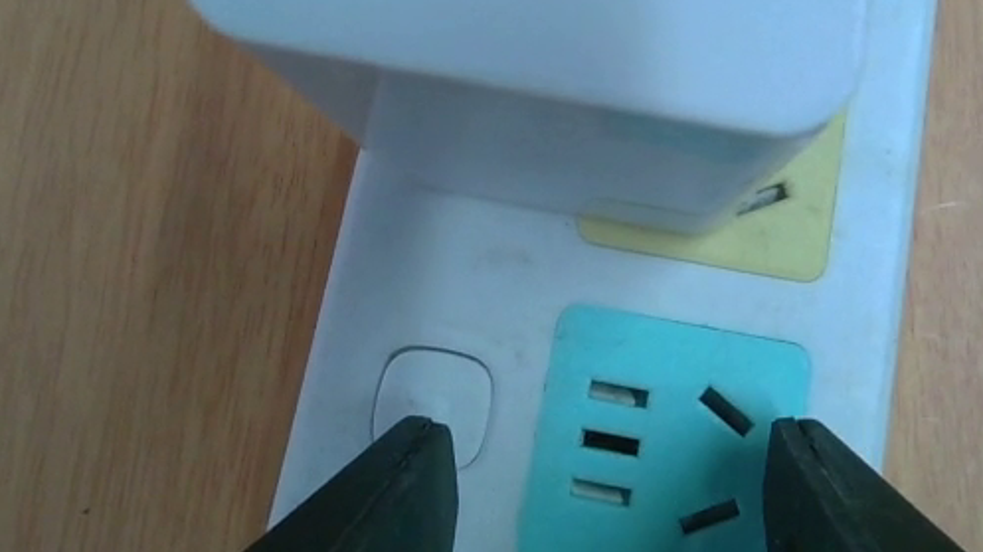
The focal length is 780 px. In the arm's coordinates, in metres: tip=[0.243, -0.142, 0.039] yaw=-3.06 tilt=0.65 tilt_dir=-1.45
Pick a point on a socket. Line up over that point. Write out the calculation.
Socket: pixel (641, 501)
Spot straight below the gripper: (613, 457)
Offset right in the image ≈ 0.004 m
Offset up in the image ≈ -0.005 m
Image right, in the arm's axes = (cos(yaw), sin(yaw)) = (cos(-3.06), sin(-3.06)) = (-0.997, -0.082)
Image up, in the arm's axes = (-sin(yaw), cos(yaw)) = (0.082, -0.997)
Move = offset right × image right + offset up × image up = 0.004 × (-0.997, -0.082) + (-0.005) × (0.082, -0.997) = (-0.004, 0.005) m
New position = tip + move = (0.243, -0.142) + (-0.004, 0.005) = (0.239, -0.137) m
Distance to move = √((-0.004)² + 0.005²) = 0.006 m
Lined up before the move (within 0.02 m)? 0.006 < 0.02, so yes
